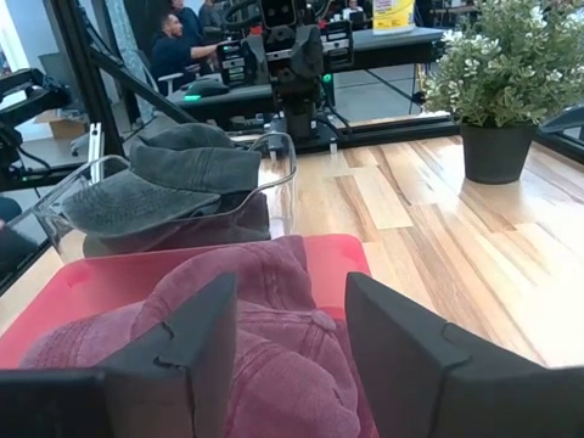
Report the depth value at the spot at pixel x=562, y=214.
45 cm.
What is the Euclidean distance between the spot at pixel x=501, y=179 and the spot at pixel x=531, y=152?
13 cm.
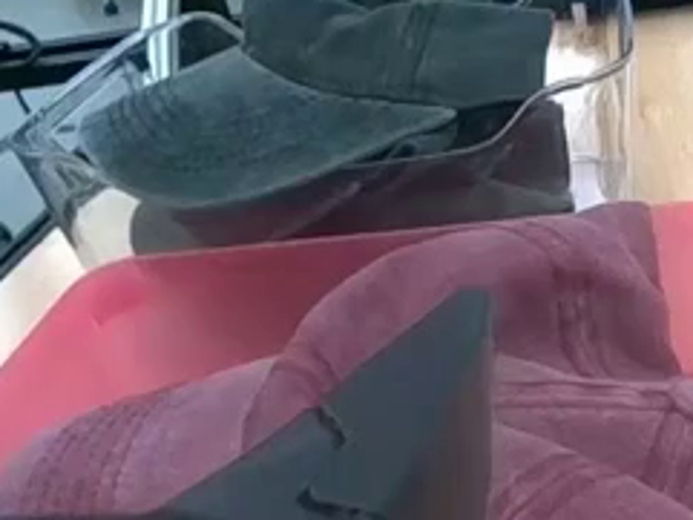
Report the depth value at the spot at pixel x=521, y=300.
25 cm.
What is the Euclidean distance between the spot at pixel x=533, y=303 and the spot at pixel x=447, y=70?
13 cm.
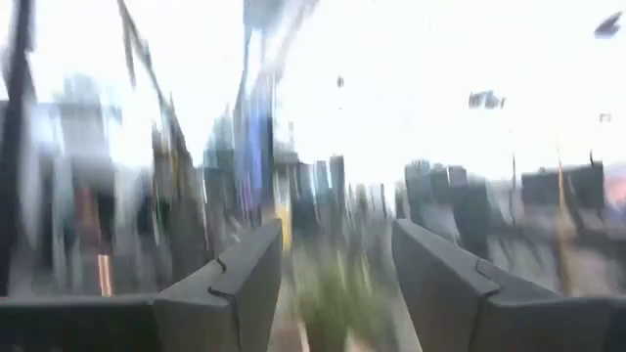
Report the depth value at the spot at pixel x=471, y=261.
7 cm.
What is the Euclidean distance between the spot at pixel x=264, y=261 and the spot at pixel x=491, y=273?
5 cm.
